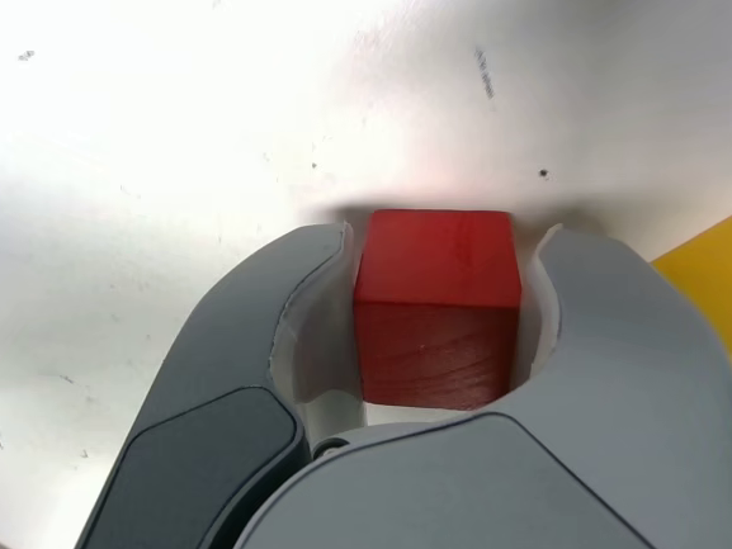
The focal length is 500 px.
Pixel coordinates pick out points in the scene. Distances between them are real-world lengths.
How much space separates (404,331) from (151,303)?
116 mm

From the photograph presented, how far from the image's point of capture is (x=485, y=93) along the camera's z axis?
0.404ft

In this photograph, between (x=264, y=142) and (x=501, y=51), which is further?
(x=264, y=142)

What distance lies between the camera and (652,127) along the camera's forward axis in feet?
0.404

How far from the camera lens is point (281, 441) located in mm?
68

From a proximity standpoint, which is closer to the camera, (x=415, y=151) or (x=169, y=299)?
(x=415, y=151)

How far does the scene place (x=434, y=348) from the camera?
0.122 m

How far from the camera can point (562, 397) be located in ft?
0.212

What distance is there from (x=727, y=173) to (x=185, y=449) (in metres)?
0.141

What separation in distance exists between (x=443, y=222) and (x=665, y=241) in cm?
6.4

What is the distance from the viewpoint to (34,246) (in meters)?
0.179

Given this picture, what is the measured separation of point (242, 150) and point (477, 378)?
0.091 metres

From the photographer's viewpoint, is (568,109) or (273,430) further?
(568,109)

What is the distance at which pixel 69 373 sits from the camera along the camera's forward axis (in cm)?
23.0

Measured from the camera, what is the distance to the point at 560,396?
0.213 ft

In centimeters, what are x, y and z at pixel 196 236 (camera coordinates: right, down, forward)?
(-5.7, -1.3, 16.5)

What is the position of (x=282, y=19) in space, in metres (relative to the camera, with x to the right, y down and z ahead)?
(-0.020, -0.062, 0.118)

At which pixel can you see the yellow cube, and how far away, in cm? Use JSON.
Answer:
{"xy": [725, 280], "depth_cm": 12.6}
